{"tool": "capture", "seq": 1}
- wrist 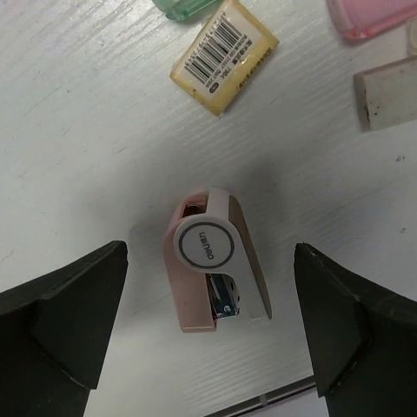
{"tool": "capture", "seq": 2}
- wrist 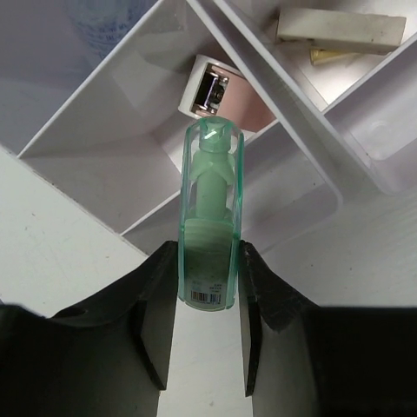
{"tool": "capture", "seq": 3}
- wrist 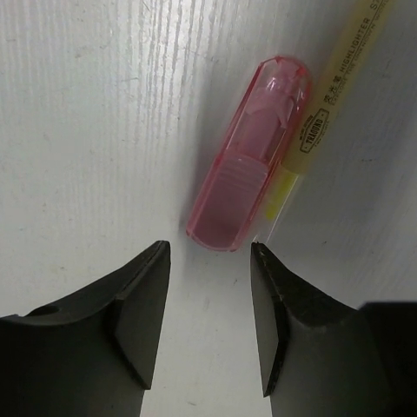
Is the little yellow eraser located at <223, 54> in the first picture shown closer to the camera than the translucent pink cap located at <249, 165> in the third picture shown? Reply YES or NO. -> YES
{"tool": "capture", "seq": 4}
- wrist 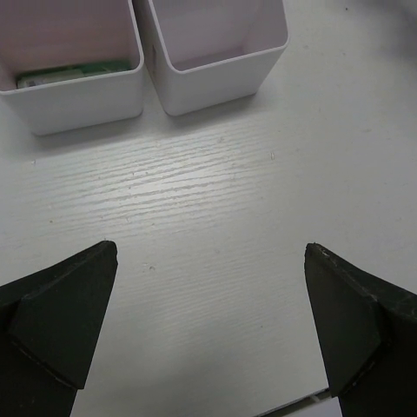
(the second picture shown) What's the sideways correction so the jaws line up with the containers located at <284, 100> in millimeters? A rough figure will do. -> 30 to the right
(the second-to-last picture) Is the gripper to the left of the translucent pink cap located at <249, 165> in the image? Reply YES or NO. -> YES
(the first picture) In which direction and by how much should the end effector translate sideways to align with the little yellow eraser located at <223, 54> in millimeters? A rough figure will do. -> 6 to the right
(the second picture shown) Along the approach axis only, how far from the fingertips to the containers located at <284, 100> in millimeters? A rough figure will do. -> 36
